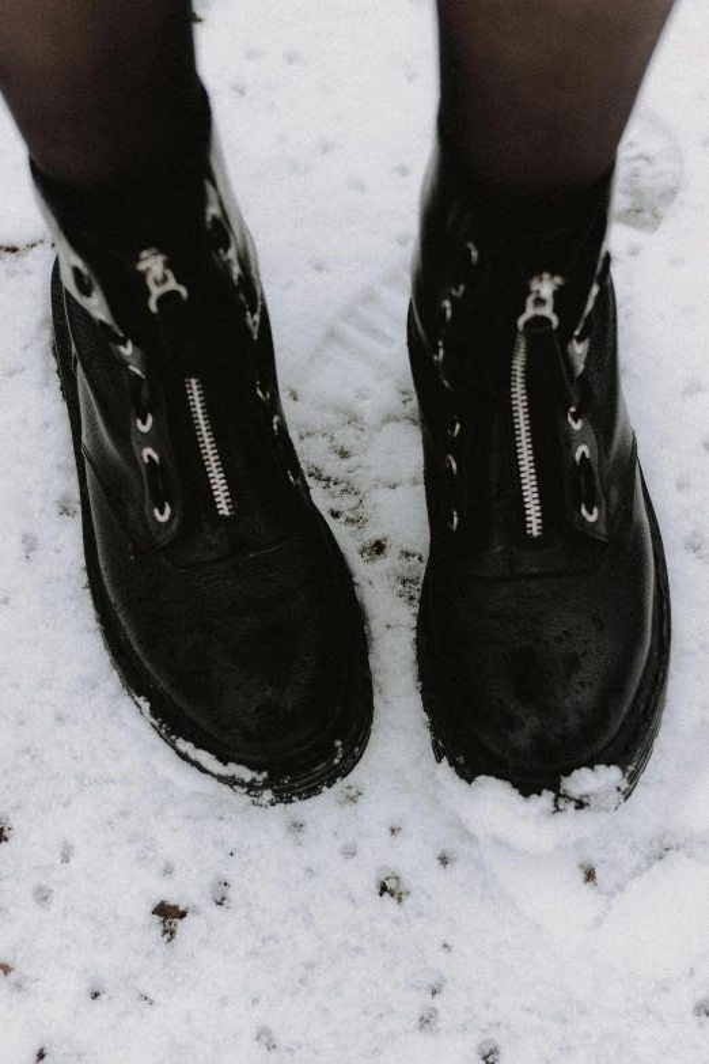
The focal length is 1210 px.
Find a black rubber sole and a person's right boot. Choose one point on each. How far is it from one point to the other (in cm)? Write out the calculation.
Black rubber sole: pixel (162, 704), depth ≈ 51.0 cm
Person's right boot: pixel (204, 500), depth ≈ 47.6 cm
Gap in the image plane ≈ 8.7 cm
Depth gap = 51.0 − 47.6 = 3.4 cm
Total distance = √(gap in the image plane² + depth gap²) = √(8.7² + 3.4²) = 9.3 cm
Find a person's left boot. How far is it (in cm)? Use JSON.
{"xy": [529, 500], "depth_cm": 47.2}
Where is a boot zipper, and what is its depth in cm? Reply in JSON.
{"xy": [192, 385], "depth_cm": 46.2}
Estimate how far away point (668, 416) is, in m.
0.62
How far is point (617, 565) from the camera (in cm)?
49.5
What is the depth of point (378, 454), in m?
0.61
